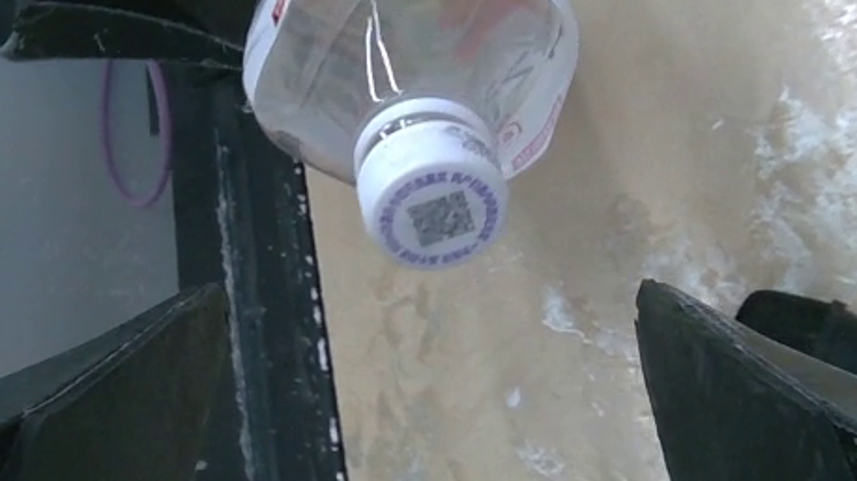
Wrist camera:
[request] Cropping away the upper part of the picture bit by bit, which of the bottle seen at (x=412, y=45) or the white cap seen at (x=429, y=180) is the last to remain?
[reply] the white cap
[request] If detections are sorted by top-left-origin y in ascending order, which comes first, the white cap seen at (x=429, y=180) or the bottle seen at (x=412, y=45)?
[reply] the bottle
